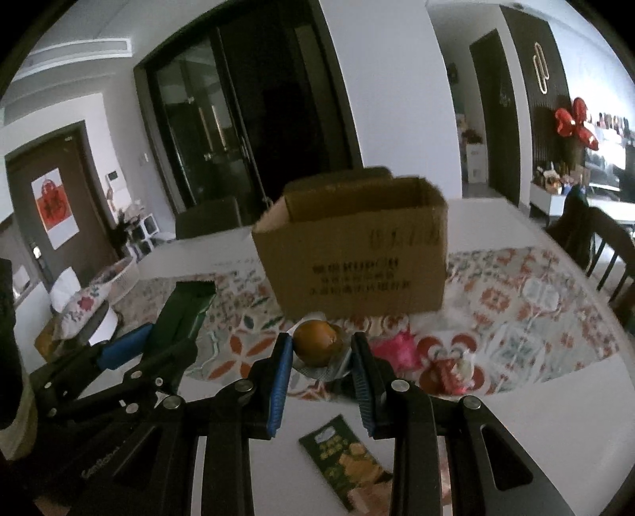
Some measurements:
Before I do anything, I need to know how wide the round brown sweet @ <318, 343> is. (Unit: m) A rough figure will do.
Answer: Approximately 0.02 m.
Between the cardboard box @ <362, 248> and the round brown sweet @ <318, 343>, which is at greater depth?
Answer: The cardboard box.
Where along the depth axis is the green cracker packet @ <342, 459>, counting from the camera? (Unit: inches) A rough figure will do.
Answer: Approximately 7 in.
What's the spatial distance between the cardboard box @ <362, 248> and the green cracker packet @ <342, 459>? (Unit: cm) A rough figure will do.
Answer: Approximately 22 cm.
